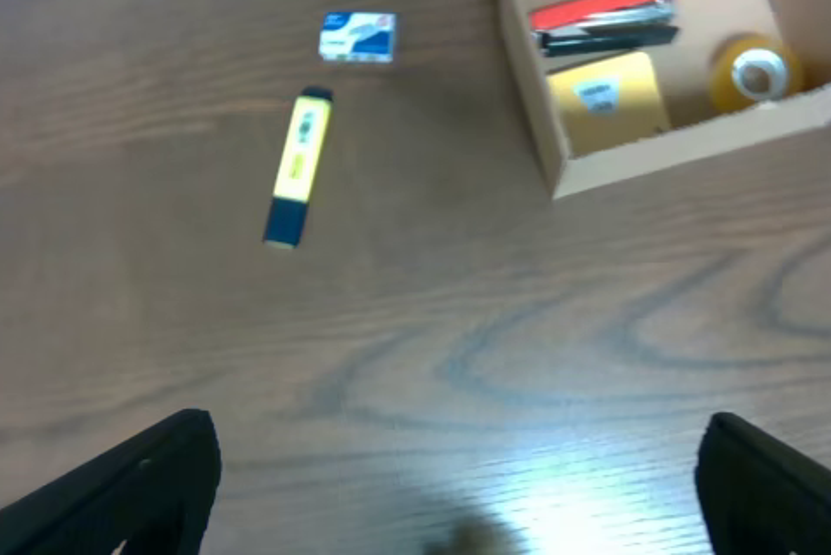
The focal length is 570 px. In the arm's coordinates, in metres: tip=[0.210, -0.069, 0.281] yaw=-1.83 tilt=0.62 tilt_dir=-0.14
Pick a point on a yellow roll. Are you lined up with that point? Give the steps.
Yellow roll: at (758, 70)
Where the gripper would land, going straight down: (486, 358)
Error right in the image ≈ 0.182 m
Error up in the image ≈ 0.192 m
Image right, in the arm's axes = (cos(yaw), sin(yaw)) = (cos(-1.83), sin(-1.83)) = (-0.256, -0.967)
Image up, in the arm's axes = (-sin(yaw), cos(yaw)) = (0.967, -0.256)
Move = error right · image right + error up · image up = 0.182 · (-0.256, -0.967) + 0.192 · (0.967, -0.256) = (0.139, -0.225) m
Goal = tip + move = (0.210, -0.069) + (0.139, -0.225) = (0.349, -0.294) m
Distance to move = √(0.139² + (-0.225)²) = 0.264 m
Lined up (within 0.02 m)? 0.264 ≥ 0.02, so no
